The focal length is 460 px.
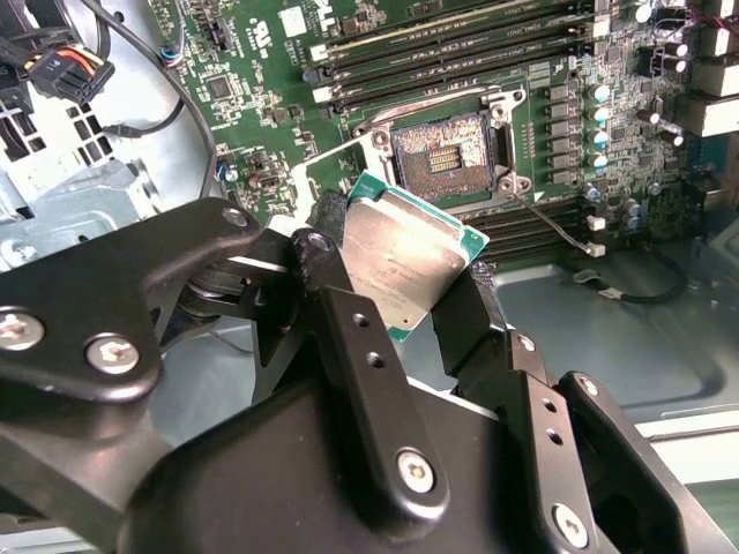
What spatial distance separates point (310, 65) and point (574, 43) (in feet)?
0.481

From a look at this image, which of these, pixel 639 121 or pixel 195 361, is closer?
pixel 639 121

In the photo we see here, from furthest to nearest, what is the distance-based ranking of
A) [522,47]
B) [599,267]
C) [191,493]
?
[599,267], [522,47], [191,493]

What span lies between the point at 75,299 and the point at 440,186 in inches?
9.84

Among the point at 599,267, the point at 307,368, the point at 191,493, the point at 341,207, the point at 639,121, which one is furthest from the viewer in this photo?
the point at 599,267

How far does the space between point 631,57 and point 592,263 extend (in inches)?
5.09

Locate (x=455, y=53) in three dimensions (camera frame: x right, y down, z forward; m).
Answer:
(0.049, -0.123, 0.252)

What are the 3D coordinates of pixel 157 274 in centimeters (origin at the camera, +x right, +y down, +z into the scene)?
(-3.6, 0.0, 7.9)

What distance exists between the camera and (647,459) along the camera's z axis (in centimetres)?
9.2

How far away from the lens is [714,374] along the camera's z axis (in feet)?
0.713

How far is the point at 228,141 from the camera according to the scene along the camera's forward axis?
0.926 ft

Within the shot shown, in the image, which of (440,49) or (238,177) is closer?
(440,49)

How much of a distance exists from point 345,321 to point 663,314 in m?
0.245

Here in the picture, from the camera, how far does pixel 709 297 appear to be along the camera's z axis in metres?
0.256

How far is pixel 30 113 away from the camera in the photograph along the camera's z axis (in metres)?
0.232

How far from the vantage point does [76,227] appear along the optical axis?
22.4cm

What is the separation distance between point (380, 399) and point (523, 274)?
0.276 m

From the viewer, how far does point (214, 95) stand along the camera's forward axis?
26.8 cm

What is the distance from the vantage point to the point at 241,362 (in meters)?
0.311

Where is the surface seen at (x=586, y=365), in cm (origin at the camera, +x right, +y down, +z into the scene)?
(11.8, 4.9, 24.6)

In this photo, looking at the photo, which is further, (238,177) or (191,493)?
(238,177)

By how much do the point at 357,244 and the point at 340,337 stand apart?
67mm

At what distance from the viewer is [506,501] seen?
0.074 meters
